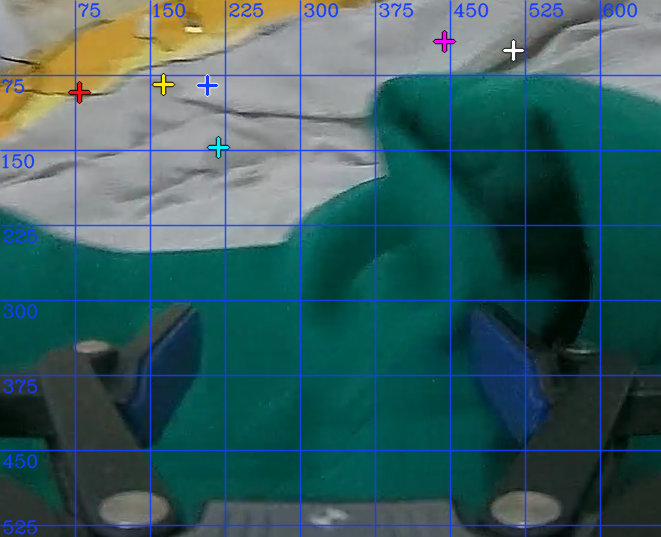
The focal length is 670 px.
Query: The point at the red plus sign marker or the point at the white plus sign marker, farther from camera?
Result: point at the red plus sign marker
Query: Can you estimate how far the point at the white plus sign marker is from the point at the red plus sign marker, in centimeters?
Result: 53.0
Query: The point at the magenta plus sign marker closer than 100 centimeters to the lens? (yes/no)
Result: Yes
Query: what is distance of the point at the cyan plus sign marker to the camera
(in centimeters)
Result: 57.5
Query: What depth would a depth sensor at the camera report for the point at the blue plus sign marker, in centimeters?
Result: 59.0
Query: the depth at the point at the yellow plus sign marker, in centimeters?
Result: 61.3
